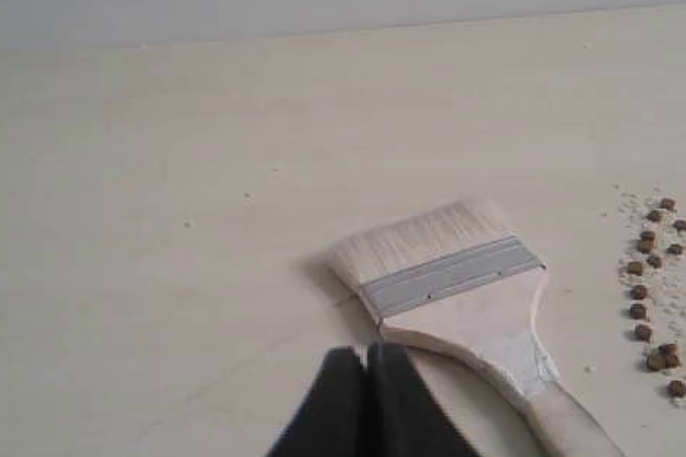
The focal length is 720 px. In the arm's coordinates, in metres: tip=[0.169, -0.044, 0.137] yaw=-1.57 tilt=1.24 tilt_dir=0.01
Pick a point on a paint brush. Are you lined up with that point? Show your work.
Paint brush: at (492, 313)
Going straight down, the gripper lands: below the image
Error right in the image ≈ 0.060 m
Error up in the image ≈ 0.165 m
Image right, in the arm's axes = (cos(yaw), sin(yaw)) = (cos(-1.57), sin(-1.57)) = (0.001, -1.000)
Image up, in the arm's axes = (-sin(yaw), cos(yaw)) = (1.000, 0.001)
Move = error right × image right + error up × image up = 0.060 × (0.001, -1.000) + 0.165 × (1.000, 0.001) = (0.165, -0.060) m
Goal = tip + move = (0.169, -0.044) + (0.165, -0.060) = (0.334, -0.104) m
Length of the move = √(0.165² + (-0.060)²) = 0.176 m
Lined up (within 0.02 m)? 0.176 ≥ 0.02, so no
